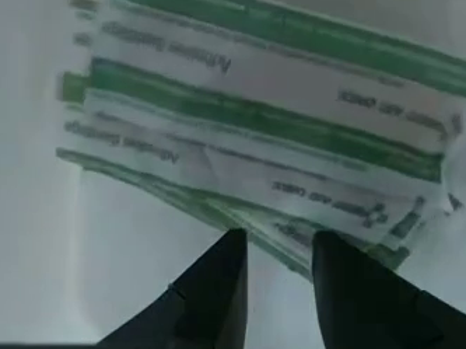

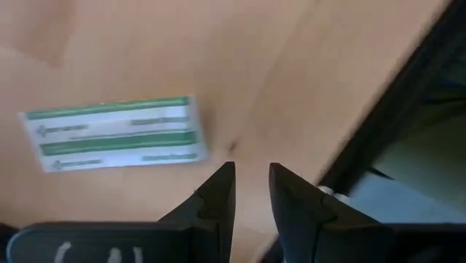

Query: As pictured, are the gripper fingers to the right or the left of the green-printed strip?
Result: right
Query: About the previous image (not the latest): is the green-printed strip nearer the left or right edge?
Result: right
